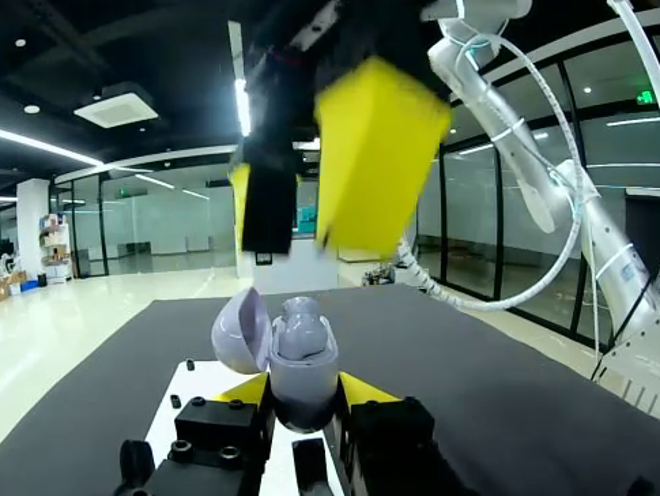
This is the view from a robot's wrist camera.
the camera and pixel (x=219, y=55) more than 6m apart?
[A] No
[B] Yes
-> [A]
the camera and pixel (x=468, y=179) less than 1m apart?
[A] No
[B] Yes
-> [A]
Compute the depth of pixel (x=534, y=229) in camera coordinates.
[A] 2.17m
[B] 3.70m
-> [A]
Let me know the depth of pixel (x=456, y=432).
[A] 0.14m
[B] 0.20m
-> [B]
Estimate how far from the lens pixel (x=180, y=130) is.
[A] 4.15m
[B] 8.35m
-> [A]
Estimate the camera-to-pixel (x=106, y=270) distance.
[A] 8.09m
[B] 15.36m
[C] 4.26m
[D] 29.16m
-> [C]
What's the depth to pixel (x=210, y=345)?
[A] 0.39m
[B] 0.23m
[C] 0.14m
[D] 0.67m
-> [A]
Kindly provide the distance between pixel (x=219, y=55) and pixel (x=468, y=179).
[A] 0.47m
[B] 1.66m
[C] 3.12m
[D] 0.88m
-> [C]
